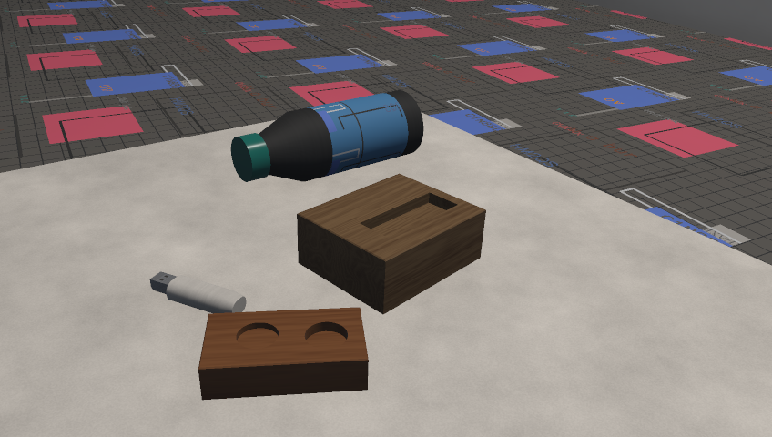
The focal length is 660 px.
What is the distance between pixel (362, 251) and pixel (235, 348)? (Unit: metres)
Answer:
0.08
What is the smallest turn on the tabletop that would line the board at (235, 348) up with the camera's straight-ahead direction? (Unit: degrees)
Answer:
82
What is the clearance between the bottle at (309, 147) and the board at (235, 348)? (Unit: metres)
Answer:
0.14
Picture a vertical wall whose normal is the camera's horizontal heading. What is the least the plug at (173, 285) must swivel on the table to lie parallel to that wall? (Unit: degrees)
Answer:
23
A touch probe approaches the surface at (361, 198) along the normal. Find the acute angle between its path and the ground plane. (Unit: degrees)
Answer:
90
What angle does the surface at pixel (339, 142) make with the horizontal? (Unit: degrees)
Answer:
74
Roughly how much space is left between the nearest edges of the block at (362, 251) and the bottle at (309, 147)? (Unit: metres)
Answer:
0.06
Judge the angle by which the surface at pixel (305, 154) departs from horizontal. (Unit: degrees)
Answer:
82
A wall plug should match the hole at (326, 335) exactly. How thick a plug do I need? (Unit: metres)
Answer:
0.02
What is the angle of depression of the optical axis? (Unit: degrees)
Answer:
28
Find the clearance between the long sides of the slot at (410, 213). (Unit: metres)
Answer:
0.02
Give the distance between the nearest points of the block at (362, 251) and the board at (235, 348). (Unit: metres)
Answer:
0.02
